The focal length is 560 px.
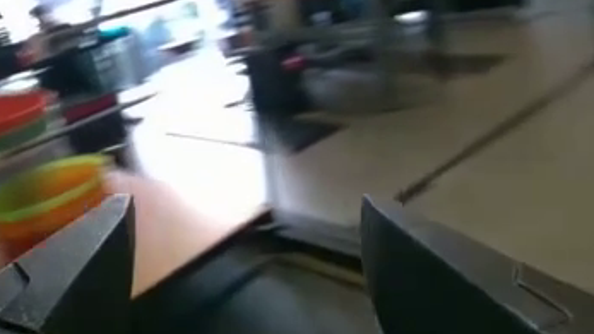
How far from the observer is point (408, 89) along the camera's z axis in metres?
3.751

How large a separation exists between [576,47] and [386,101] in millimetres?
1362

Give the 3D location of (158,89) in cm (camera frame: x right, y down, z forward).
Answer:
(-119.9, -66.4, 467.7)

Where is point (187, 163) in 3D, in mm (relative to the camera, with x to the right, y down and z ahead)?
(-680, -22, 3390)

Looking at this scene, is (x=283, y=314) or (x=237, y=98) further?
(x=237, y=98)

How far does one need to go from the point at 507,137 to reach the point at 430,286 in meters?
2.912

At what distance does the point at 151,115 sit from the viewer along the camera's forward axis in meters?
4.441

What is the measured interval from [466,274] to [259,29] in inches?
181.52

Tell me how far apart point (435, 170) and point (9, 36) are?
3283 millimetres

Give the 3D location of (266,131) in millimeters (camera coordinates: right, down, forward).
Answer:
(-217, -243, 3745)

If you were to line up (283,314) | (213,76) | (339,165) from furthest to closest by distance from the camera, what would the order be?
1. (213,76)
2. (339,165)
3. (283,314)

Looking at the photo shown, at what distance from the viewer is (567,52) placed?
3892 millimetres

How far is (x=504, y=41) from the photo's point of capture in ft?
14.795

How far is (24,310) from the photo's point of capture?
6.0cm

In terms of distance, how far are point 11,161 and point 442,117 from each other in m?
2.965

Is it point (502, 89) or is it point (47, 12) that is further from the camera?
point (47, 12)

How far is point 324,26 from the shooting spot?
13.144 feet

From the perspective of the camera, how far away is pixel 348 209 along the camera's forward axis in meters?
2.429

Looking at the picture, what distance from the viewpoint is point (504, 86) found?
355.4cm

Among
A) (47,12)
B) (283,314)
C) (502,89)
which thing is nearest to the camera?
(283,314)

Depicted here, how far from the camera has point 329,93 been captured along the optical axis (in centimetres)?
395.4

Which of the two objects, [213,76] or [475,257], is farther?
[213,76]

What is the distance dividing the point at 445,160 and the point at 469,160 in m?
0.104
